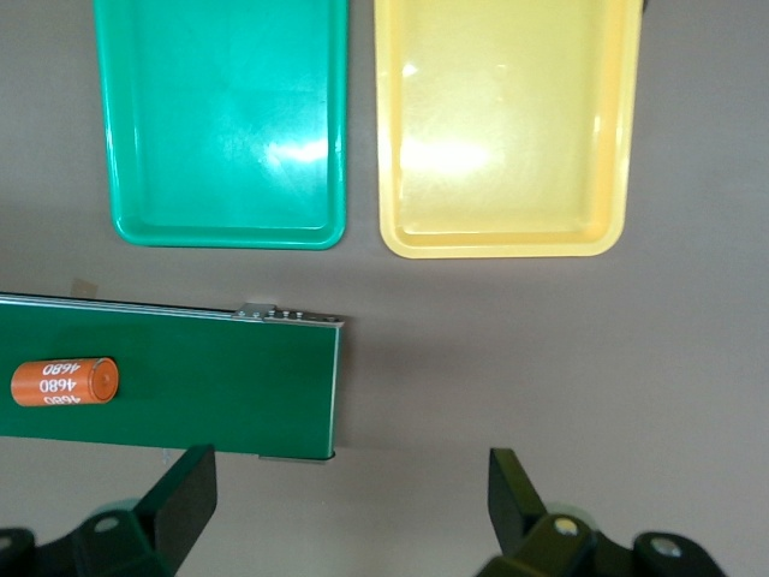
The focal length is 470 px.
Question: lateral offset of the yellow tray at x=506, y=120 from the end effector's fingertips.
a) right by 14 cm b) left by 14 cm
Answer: a

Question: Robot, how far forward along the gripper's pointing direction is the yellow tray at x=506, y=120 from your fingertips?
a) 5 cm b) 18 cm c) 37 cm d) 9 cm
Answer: c

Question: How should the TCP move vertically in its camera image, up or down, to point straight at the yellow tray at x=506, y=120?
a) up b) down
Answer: a

